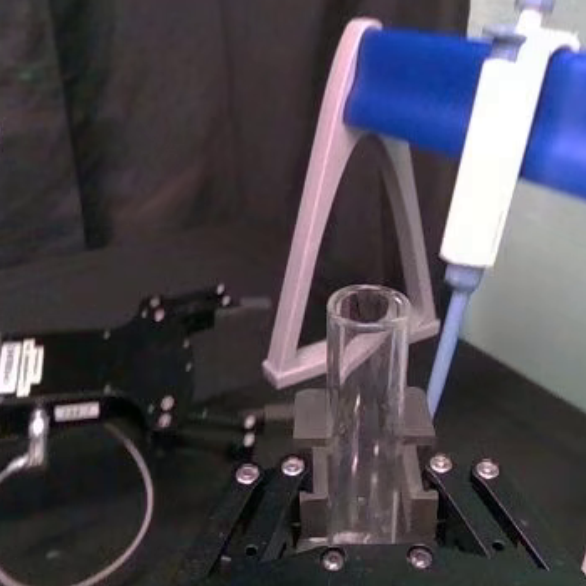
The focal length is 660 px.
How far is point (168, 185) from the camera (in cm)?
81.0
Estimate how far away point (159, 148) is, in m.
0.787
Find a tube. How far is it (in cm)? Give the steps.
Pixel: (362, 305)
Opposite edges: (331, 413), (403, 415)
Span in pixels = sqrt((403 - 331)^2 + (415 - 413)^2) = 72 px
Real span: about 1.5 cm
Depth = focal length * real span / span in pixels = 660 * 1.5 / 72 = 13.8 cm
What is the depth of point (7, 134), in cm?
68.3
